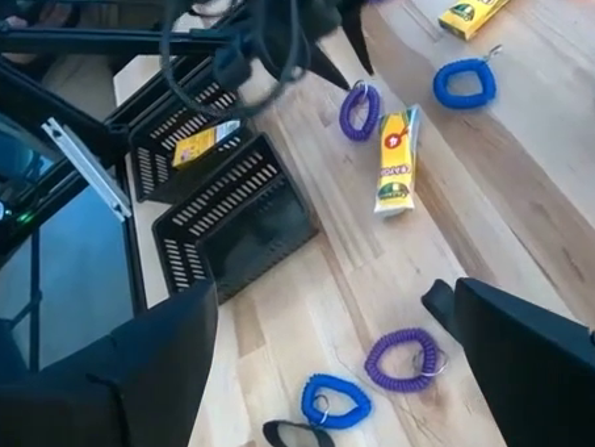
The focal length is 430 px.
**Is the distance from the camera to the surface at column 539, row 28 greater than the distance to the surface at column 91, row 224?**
Nope

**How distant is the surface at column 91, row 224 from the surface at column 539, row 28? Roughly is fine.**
About 219 centimeters

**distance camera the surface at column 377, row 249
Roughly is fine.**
About 36 centimeters

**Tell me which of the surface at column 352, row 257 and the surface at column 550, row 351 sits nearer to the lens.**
The surface at column 550, row 351

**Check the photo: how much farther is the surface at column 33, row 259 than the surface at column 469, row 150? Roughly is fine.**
About 198 centimeters

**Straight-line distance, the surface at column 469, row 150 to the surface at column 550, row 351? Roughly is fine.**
About 31 centimeters

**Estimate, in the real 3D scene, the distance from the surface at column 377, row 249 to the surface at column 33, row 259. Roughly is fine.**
About 249 centimeters

